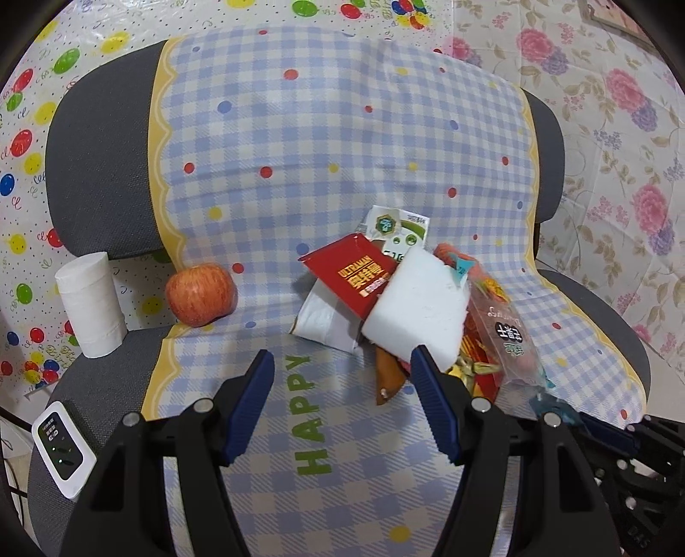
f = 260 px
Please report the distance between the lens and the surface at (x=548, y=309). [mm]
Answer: The surface at (x=548, y=309) sits about 305 mm away.
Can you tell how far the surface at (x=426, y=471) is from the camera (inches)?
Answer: About 5.4 in.
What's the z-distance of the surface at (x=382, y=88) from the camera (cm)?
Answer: The camera is 24.6 cm from the surface at (x=382, y=88).
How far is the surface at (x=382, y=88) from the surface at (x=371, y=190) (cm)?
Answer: Roughly 13.4 cm.
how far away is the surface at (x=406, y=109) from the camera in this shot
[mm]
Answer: Approximately 265 mm.
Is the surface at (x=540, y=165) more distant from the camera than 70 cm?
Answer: No
